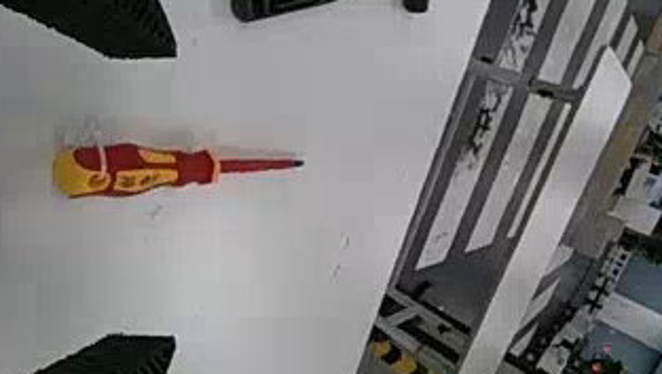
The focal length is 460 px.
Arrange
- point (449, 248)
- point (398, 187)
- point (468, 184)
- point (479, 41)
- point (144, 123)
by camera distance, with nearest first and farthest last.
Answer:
point (144, 123), point (398, 187), point (479, 41), point (468, 184), point (449, 248)

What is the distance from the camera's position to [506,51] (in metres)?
2.430

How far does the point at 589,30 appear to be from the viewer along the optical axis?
329.5cm

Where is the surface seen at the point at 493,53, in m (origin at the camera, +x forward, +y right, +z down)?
(2.325, 0.835, -0.683)

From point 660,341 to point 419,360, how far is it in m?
11.773

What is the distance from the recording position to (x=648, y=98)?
230.48 inches

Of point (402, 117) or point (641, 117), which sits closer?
point (402, 117)

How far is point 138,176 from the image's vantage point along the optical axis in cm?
26.4

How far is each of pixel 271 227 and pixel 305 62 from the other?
0.488 feet

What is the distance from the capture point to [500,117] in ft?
8.980

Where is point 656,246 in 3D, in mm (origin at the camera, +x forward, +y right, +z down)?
(11196, 8266, 1505)

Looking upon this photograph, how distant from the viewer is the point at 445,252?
9.751ft

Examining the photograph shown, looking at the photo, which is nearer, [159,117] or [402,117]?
[159,117]

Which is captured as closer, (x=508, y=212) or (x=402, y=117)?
(x=402, y=117)

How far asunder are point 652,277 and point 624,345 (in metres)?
1.897

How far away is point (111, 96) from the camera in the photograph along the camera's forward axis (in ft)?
0.879

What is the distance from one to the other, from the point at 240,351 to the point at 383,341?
243.7cm

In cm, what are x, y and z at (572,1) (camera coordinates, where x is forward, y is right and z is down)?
(281.8, 151.1, -116.8)

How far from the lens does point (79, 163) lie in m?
0.242

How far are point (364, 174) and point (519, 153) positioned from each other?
3.111m

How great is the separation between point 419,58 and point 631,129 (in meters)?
6.778

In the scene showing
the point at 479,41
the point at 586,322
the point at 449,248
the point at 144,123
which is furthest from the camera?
the point at 586,322

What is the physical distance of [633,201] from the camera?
798.8 cm
